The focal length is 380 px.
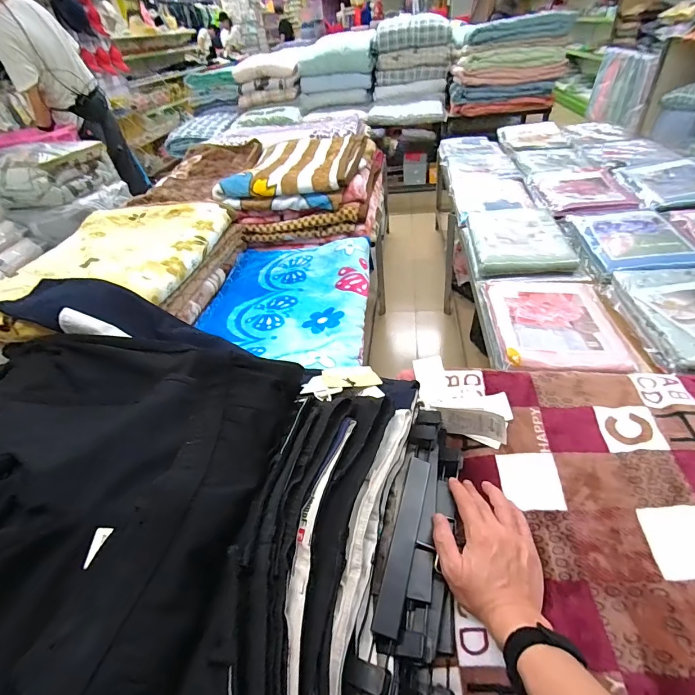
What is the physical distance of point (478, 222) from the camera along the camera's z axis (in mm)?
1384

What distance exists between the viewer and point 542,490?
1.689 ft

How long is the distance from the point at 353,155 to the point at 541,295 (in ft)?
3.23

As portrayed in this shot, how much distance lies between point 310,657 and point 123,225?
136.7 cm

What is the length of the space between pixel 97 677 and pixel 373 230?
1.36 meters

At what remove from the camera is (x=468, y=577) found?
1.371 ft

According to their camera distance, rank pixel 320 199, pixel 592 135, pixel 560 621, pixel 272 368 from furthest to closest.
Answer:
pixel 592 135, pixel 320 199, pixel 272 368, pixel 560 621

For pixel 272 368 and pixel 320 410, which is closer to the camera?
pixel 320 410

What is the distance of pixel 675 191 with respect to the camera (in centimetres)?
143.2

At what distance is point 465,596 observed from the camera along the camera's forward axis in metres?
0.41

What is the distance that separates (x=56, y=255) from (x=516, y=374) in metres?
1.31

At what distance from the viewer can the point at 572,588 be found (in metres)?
0.43

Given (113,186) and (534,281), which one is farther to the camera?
(113,186)

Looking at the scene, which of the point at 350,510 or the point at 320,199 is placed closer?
the point at 350,510

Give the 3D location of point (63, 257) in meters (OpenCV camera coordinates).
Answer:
(-0.834, -0.265, 1.125)

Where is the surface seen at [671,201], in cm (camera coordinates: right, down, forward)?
(117.3, -52.9, 138.7)

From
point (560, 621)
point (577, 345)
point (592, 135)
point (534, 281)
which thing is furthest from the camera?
point (592, 135)

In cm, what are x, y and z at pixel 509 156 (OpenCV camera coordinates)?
(86.1, -101.3, 202.9)

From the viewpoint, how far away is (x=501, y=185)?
1.73 meters

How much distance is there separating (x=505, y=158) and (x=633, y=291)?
1308 mm

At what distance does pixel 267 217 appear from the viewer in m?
1.39

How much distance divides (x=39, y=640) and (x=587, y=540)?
0.63 m

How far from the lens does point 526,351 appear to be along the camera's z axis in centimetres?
84.9
